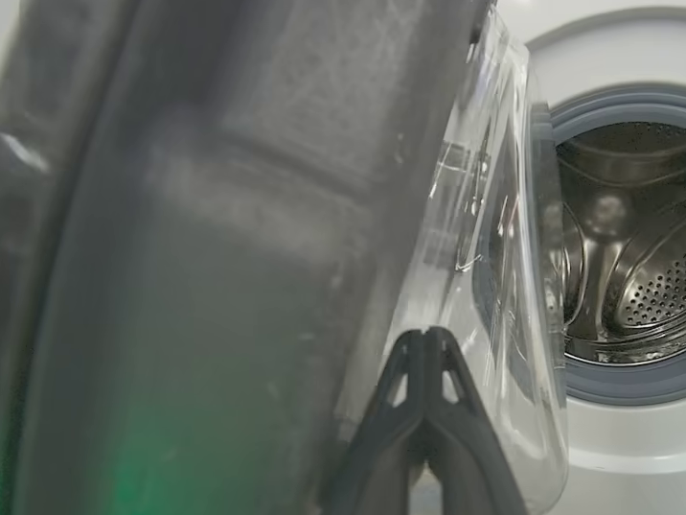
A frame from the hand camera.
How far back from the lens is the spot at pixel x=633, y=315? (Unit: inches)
around 28 inches
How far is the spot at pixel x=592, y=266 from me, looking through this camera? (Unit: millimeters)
around 719 millimeters
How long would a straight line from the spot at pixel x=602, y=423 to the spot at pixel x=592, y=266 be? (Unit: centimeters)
around 32 centimeters
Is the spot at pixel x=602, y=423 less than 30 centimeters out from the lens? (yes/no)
no
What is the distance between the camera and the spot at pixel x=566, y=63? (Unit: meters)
around 0.39 meters
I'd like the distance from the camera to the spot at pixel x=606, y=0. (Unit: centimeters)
around 36 centimeters
